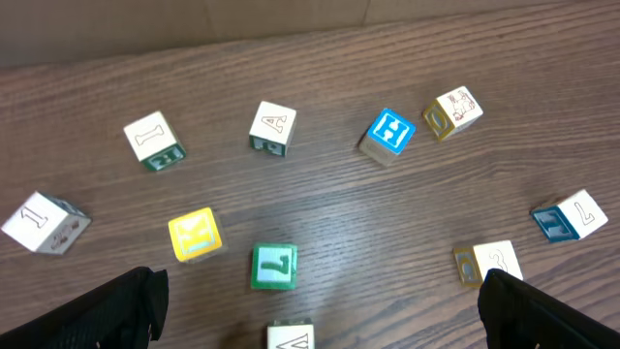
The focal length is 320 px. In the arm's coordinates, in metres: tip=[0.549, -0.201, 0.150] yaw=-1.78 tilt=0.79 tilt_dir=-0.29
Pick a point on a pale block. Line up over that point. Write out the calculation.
Pale block: at (48, 223)
Going straight down, the gripper lands at: (292, 284)
Gap right in the image: about -0.163 m
Gap up in the image: about 0.036 m
Image right, in the arm's axes = (cos(yaw), sin(yaw)) = (cos(-1.78), sin(-1.78)) = (-0.208, -0.978)
Image up, in the arm's axes = (-sin(yaw), cos(yaw)) = (0.978, -0.208)
Move = gap right * image right + gap up * image up = -0.163 * (-0.208, -0.978) + 0.036 * (0.978, -0.208) = (0.069, 0.152) m
New position = tip + move = (0.549, -0.201) + (0.069, 0.152) = (0.618, -0.049) m
Distance to move = sqrt(0.069^2 + 0.152^2) = 0.167 m
Already lined up (within 0.02 m)? 0.167 >= 0.02, so no
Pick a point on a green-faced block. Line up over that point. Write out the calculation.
Green-faced block: at (274, 261)
Going straight down, the gripper lands at: (292, 284)
Gap right in the image: about -0.012 m
Gap up in the image: about 0.015 m
Image right, in the arm's axes = (cos(yaw), sin(yaw)) = (cos(-1.78), sin(-1.78)) = (-0.208, -0.978)
Image up, in the arm's axes = (-sin(yaw), cos(yaw)) = (0.978, -0.208)
Move = gap right * image right + gap up * image up = -0.012 * (-0.208, -0.978) + 0.015 * (0.978, -0.208) = (0.017, 0.009) m
New position = tip + move = (0.549, -0.201) + (0.017, 0.009) = (0.566, -0.192) m
Distance to move = sqrt(0.017^2 + 0.009^2) = 0.019 m
Already lined up (within 0.02 m)? 0.019 < 0.02, so yes
